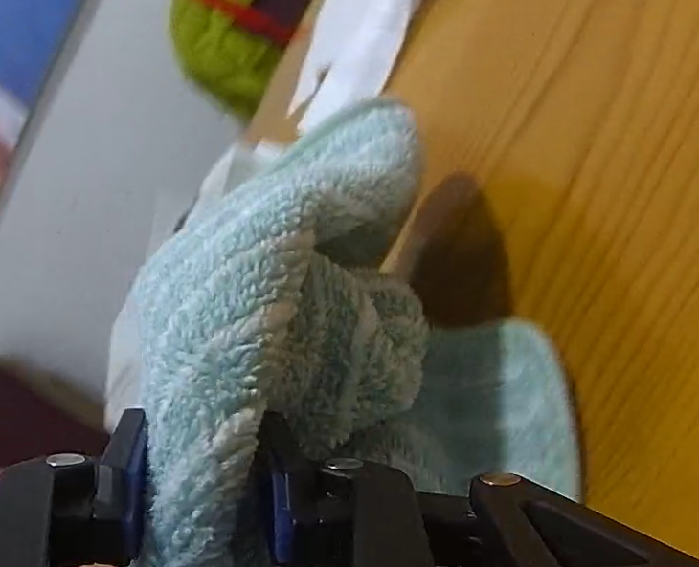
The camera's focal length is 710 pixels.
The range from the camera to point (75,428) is 1.65 m.
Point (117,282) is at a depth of 1.69 m.
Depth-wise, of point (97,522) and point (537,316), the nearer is point (97,522).
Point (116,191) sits 1.61 m from the camera.
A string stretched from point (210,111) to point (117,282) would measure 0.48 m.
